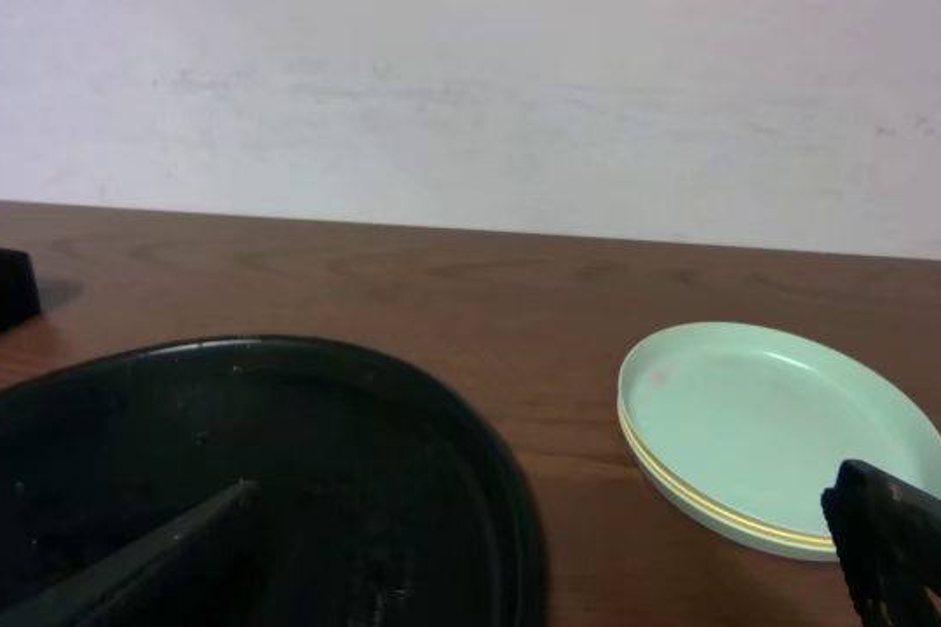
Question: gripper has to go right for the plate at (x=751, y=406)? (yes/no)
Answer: Yes

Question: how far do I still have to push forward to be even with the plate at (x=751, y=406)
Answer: Approximately 9.3 inches

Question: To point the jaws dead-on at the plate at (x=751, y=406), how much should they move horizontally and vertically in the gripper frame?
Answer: 5.5 inches right and 5.4 inches down

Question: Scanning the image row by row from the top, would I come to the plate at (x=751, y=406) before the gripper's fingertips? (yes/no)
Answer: Yes

